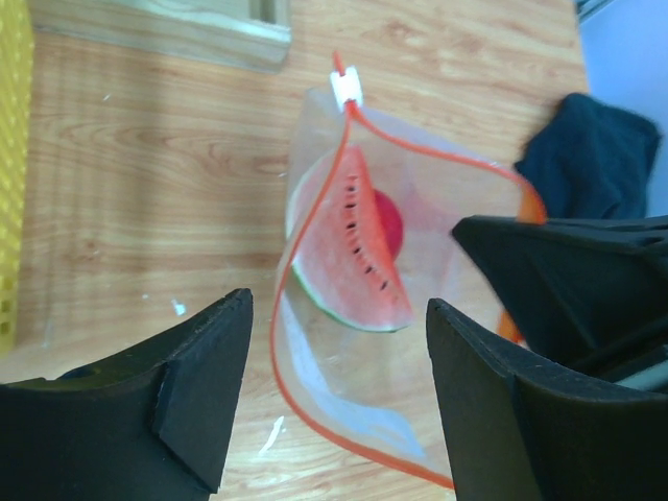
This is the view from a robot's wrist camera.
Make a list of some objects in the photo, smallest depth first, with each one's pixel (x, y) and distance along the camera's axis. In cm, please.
1. yellow plastic basket: [17, 45]; 27.4 cm
2. dark blue cloth: [594, 160]; 51.7 cm

